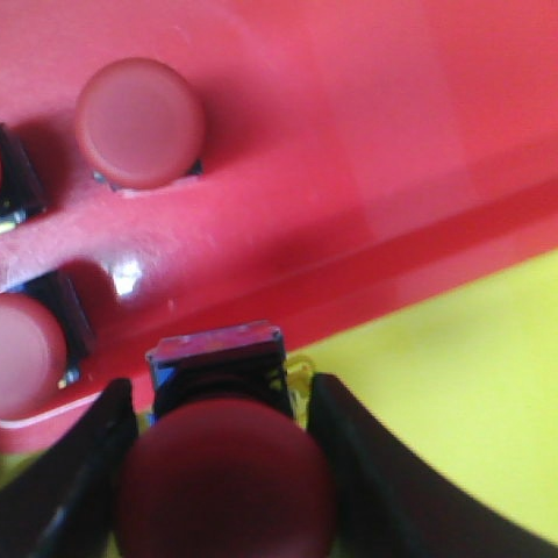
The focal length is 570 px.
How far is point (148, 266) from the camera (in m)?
0.251
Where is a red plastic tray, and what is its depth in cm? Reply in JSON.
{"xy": [401, 148], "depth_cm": 25.8}
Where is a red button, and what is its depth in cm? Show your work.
Pixel: (140, 113)
Edges: (140, 58), (140, 188)
Size in pixels = 188 - 58 = 130 px
Physical size ≈ 3.9 cm
Depth = focal length * physical size / size in pixels = 570 * 3.9 / 130 = 17.1 cm
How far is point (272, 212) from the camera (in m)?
0.254
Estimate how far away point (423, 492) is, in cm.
7.3
